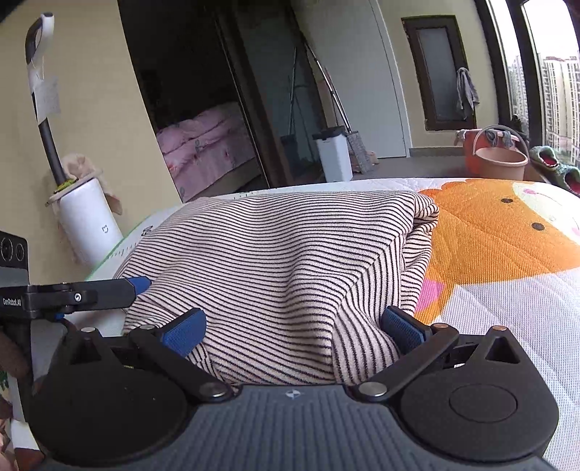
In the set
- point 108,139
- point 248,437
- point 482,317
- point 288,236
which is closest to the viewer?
point 248,437

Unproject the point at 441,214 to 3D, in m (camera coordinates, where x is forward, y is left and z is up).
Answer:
(0.238, -0.146, 0.032)

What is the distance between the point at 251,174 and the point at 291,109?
26.17 inches

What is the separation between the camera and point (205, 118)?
1.70 m

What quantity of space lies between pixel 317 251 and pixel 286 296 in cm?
3.8

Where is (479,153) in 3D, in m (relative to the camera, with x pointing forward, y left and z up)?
(1.079, -0.949, 0.477)

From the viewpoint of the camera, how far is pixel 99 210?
0.43m

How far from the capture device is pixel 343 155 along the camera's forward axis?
1740mm

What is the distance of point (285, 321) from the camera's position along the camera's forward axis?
0.518ft

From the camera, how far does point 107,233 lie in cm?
44.2

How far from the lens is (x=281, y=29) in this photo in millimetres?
1664

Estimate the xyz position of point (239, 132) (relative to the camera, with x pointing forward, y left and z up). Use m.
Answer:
(2.029, 0.448, 0.935)

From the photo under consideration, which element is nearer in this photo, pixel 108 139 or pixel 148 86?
pixel 108 139

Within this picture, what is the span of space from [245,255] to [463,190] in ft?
0.81

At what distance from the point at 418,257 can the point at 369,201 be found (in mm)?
58

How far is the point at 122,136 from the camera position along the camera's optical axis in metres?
0.66

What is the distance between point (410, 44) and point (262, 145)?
56.19 inches

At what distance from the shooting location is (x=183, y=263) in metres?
0.23

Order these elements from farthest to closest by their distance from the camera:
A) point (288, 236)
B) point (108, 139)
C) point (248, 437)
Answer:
point (108, 139) > point (288, 236) > point (248, 437)

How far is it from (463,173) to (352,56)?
122.6 cm

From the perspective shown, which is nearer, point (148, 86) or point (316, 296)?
point (316, 296)

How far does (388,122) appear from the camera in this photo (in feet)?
6.30

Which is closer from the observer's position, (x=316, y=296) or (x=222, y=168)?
(x=316, y=296)
